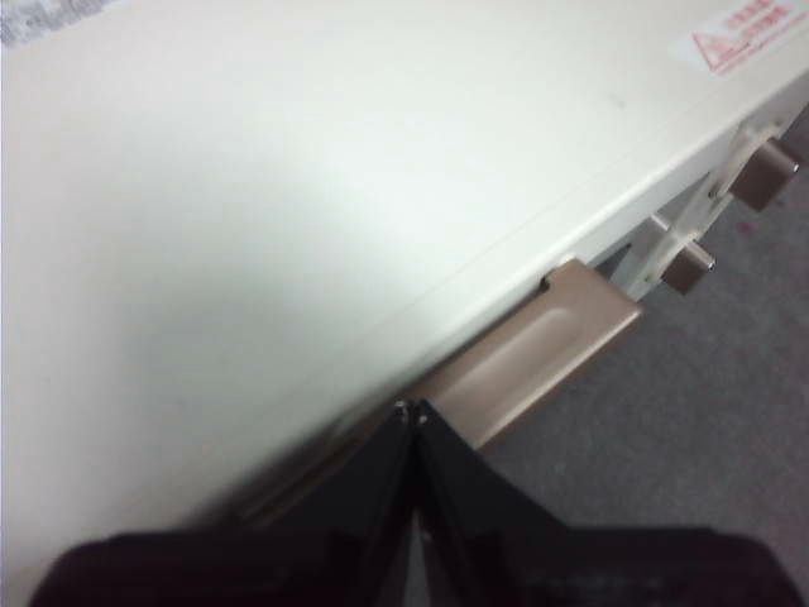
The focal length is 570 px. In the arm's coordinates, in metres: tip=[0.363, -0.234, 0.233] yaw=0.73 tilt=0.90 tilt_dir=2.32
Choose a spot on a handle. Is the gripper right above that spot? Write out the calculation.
Handle: at (539, 354)
Going straight down, the gripper lands at: (420, 461)
Error right in the image ≈ 0.033 m
Error up in the image ≈ 0.034 m
Image right, in the arm's axes = (cos(yaw), sin(yaw)) = (cos(0.73), sin(0.73)) = (0.745, 0.667)
Image up, in the arm's axes = (-sin(yaw), cos(yaw)) = (-0.667, 0.745)
Move = error right × image right + error up × image up = 0.033 × (0.745, 0.667) + 0.034 × (-0.667, 0.745) = (0.002, 0.047) m
Target = tip + move = (0.363, -0.234) + (0.002, 0.047) = (0.365, -0.187) m
Distance to move = √(0.002² + 0.047²) = 0.047 m
Lined up (within 0.02 m)? 0.047 ≥ 0.02, so no
